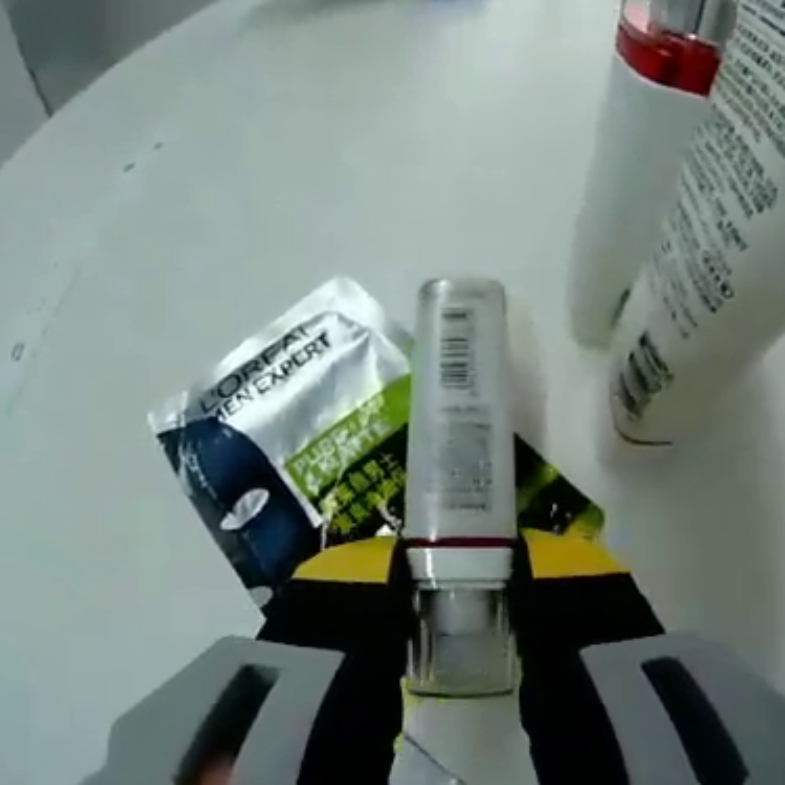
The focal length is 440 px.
required jaw opening for the small tube at <459, 528>: 27 mm.
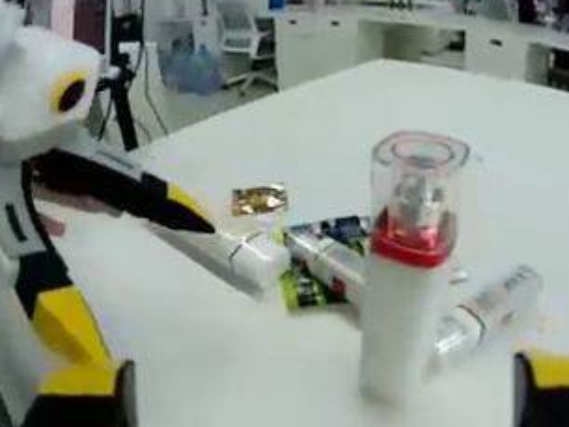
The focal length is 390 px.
required jaw opening for the small bottle at <416, 165>: 39 mm.
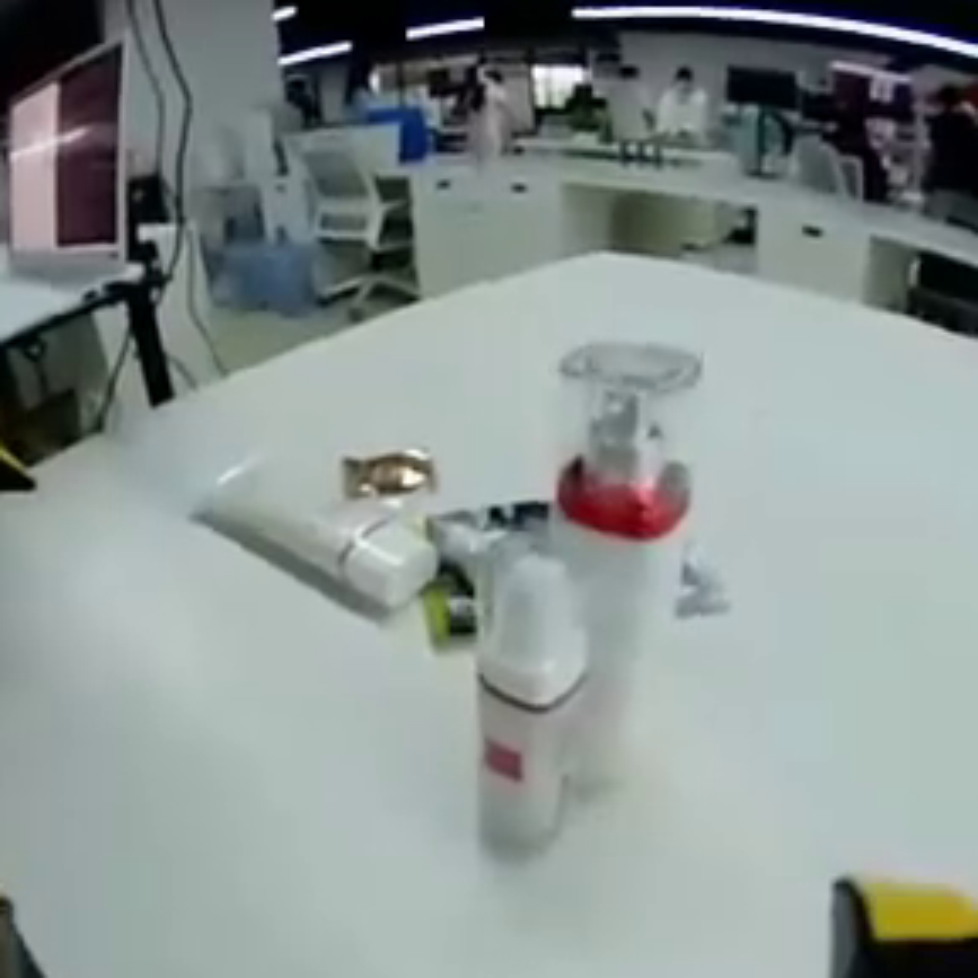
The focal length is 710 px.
required jaw opening for the short bottle at <532, 654>: 30 mm.
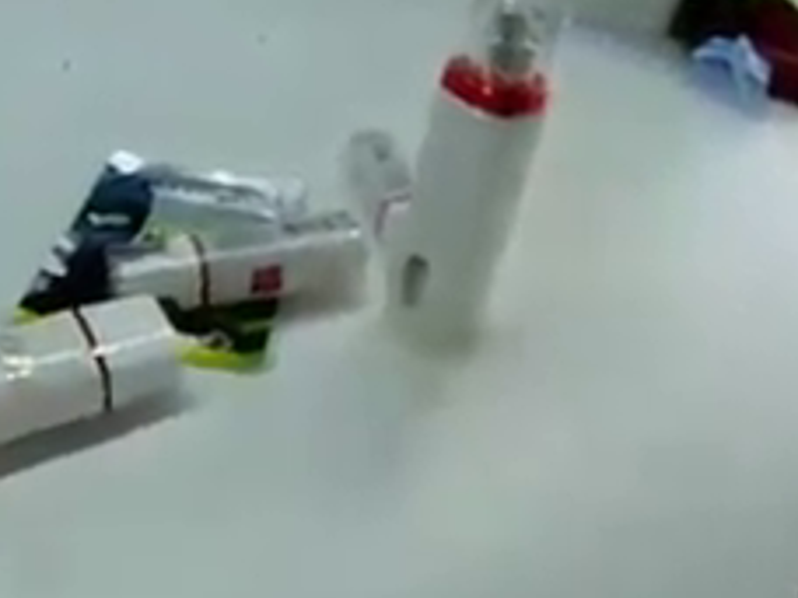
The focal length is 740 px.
required jaw opening for the white bottle at <484, 124>: 46 mm.
